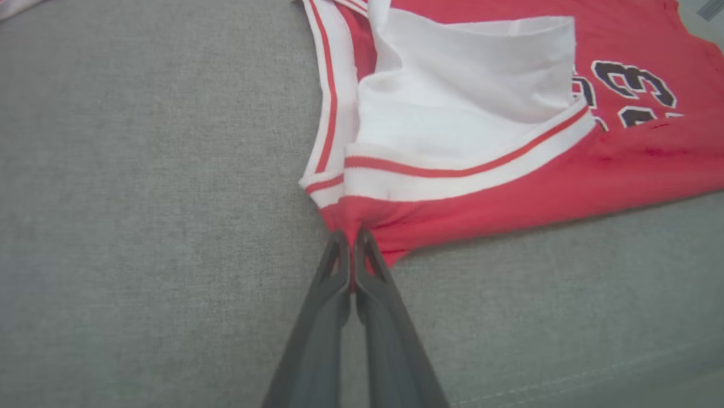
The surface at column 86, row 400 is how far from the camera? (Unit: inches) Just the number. 3.7
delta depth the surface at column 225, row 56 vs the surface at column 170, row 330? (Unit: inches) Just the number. 2.1
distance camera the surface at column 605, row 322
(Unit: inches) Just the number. 5.7
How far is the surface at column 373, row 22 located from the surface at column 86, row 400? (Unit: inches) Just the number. 8.1
